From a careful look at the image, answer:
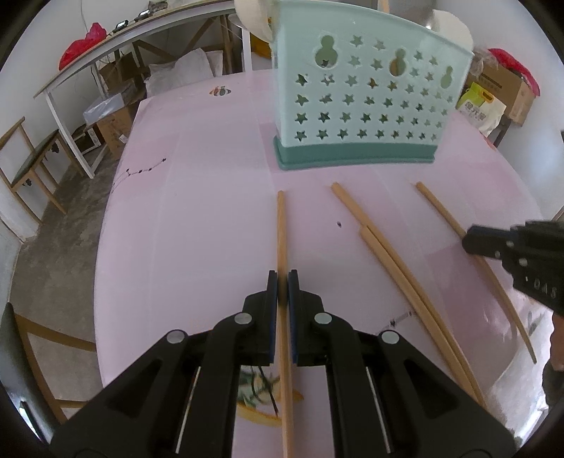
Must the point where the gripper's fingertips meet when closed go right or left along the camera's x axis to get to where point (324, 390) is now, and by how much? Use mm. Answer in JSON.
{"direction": "right", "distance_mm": 23}

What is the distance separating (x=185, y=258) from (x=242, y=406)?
0.347ft

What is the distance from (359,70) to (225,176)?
0.14m

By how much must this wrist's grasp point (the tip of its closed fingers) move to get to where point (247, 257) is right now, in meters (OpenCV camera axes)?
(-0.023, -0.013, 0.012)

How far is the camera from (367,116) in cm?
15.7

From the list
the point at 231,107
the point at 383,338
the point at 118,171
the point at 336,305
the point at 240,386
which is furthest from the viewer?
the point at 231,107

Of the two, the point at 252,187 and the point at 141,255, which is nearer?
the point at 141,255

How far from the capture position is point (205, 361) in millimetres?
53

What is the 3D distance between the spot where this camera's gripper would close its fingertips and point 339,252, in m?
0.04

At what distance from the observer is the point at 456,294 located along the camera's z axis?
0.12m

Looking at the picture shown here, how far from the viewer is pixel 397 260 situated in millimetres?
137

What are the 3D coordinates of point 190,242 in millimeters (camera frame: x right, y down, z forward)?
(-68, 14, 149)

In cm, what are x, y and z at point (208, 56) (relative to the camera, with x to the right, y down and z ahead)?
(-47.6, -107.2, 101.1)

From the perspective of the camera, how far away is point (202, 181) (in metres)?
0.18

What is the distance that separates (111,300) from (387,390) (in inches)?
7.06

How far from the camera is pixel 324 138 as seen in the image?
0.566ft

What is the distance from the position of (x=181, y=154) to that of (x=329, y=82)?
0.552 ft

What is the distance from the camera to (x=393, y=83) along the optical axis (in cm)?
13.0

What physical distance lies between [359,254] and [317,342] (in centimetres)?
8.7

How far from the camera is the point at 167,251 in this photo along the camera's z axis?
145 millimetres

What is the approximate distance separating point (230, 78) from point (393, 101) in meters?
0.36

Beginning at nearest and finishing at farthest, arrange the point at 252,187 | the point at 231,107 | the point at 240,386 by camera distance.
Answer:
the point at 240,386
the point at 252,187
the point at 231,107

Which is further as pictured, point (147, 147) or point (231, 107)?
point (231, 107)

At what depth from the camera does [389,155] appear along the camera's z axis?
0.638 feet

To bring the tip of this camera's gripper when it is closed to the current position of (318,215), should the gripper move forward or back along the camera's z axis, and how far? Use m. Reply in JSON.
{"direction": "forward", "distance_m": 0.032}

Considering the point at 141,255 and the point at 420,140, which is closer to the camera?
the point at 141,255

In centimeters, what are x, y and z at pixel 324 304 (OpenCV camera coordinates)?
(2.5, 4.9, 12.4)
